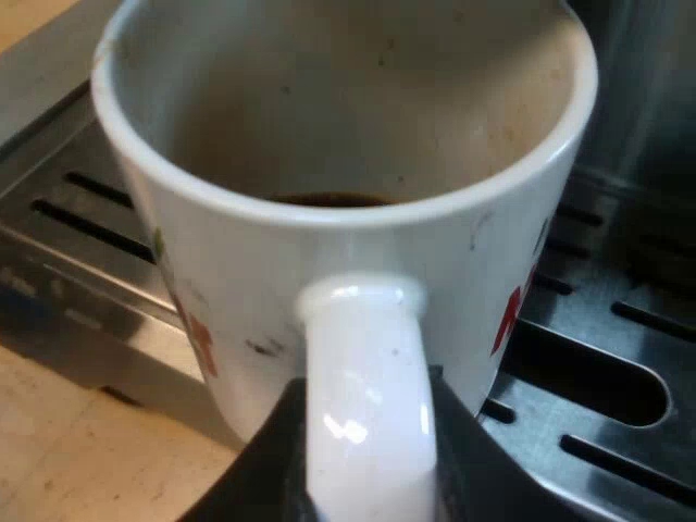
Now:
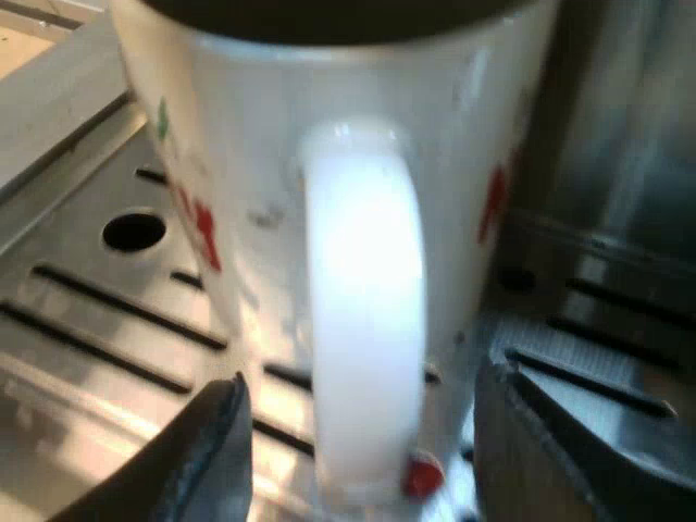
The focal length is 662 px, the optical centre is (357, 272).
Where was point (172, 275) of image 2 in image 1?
hidden
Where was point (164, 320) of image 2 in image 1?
hidden
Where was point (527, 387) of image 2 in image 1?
on the gripper
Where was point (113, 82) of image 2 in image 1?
hidden
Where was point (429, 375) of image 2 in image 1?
hidden
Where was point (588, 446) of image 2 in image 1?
on the gripper
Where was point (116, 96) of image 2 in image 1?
hidden
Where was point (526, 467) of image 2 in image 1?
on the gripper
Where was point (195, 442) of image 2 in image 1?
on the gripper
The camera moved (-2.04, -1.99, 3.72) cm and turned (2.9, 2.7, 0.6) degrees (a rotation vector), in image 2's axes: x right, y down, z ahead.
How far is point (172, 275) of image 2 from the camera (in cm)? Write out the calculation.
In image 1: hidden, so can't triangulate
Depth by eye ≈ 20.2 cm
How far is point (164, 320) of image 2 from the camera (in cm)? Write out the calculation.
In image 1: hidden, so can't triangulate
Depth by eye ≈ 19.3 cm
